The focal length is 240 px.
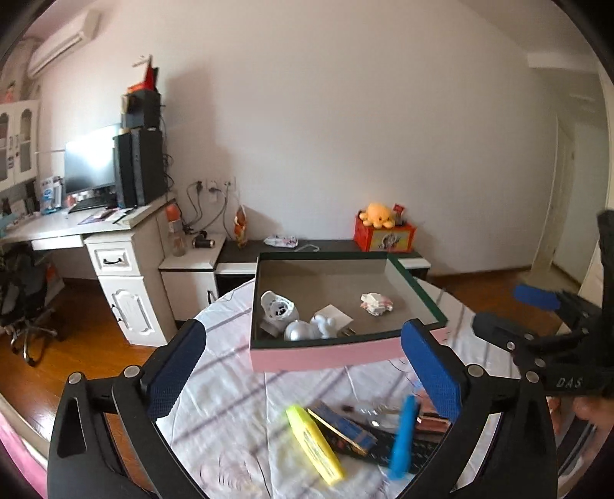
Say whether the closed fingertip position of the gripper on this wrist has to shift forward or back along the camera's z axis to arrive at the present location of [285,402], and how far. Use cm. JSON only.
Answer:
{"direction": "forward", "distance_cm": 10.7}

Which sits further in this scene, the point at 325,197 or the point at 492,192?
the point at 492,192

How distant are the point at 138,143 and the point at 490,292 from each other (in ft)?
9.109

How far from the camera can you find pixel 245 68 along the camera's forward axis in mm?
990

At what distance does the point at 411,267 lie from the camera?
1.202 metres

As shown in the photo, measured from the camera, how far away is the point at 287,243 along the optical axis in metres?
1.358

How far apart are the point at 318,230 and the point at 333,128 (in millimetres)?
629

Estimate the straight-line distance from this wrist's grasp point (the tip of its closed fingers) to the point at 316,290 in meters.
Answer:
0.317

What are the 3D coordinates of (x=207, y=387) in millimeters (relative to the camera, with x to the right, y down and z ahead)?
(-115, 167, 241)

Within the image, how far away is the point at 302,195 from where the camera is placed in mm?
1347

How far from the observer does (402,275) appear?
16.95 inches

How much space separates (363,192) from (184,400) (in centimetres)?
138.9

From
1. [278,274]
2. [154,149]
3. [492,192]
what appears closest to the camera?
[278,274]

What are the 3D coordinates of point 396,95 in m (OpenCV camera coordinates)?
(0.595, -0.972, 1.143)

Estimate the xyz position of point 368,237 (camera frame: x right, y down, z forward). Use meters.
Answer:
(0.375, -0.082, 1.276)

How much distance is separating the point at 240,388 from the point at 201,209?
122.8 cm

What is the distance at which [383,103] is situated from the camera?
3.811 feet

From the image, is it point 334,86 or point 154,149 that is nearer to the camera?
point 154,149

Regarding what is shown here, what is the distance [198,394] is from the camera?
23.0 centimetres

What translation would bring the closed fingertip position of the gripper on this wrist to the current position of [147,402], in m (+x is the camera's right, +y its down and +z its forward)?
(-0.050, 0.014, -0.077)

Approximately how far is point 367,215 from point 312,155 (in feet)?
1.522

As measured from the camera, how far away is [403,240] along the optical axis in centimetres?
131.6

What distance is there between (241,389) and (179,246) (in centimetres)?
102.8

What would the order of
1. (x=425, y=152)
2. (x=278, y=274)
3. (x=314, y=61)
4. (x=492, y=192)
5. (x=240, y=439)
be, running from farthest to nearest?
(x=492, y=192)
(x=425, y=152)
(x=314, y=61)
(x=278, y=274)
(x=240, y=439)

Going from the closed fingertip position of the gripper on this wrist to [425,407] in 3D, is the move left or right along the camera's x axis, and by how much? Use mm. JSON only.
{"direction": "right", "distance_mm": 134}

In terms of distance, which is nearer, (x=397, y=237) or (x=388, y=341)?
(x=388, y=341)

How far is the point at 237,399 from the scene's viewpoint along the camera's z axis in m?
0.233
